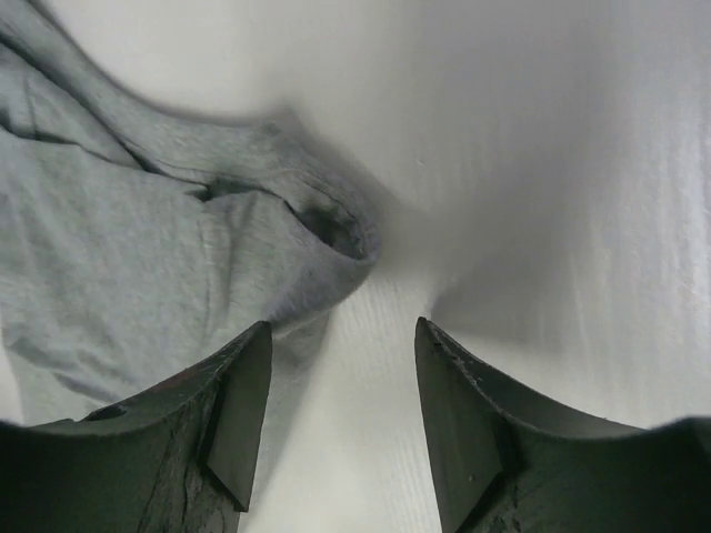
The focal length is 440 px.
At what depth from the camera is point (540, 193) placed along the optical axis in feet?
0.40

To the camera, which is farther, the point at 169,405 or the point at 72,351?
the point at 72,351

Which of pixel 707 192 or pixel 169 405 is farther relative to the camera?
pixel 707 192

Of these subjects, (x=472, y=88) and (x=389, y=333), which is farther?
(x=389, y=333)

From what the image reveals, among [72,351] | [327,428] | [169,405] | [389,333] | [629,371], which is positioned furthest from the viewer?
[72,351]

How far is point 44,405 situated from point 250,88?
26.7 cm

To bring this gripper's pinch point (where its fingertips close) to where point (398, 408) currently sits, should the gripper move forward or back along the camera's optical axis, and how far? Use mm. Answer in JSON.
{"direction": "forward", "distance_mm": 29}

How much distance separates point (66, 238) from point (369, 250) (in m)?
0.16

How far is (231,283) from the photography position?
0.18m

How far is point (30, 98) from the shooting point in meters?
0.19

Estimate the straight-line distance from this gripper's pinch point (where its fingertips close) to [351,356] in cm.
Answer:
3.4

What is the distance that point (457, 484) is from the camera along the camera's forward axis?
95 millimetres

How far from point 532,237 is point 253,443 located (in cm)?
9.9

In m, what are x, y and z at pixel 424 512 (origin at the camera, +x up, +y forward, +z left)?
(-0.110, 0.196, -0.032)

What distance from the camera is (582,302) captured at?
12.7cm

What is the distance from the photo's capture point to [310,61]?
13.8 cm

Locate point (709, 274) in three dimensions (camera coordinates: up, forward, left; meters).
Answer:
(-0.001, 0.110, -0.090)

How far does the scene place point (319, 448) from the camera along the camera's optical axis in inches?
8.42

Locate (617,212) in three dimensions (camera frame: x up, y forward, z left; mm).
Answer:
(15, 114, -69)

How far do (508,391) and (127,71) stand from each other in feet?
0.61

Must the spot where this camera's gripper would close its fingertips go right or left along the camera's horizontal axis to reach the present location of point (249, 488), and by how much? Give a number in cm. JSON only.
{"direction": "left", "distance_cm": 2.5}

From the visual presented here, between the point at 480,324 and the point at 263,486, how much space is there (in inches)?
7.09

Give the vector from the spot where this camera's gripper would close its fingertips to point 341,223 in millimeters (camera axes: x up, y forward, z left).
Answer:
(36, 2, 1)

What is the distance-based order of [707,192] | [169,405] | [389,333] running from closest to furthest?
[169,405] < [707,192] < [389,333]

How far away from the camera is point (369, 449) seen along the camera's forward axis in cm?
19.6

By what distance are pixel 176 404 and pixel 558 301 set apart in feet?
0.35

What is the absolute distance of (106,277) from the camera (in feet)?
0.70
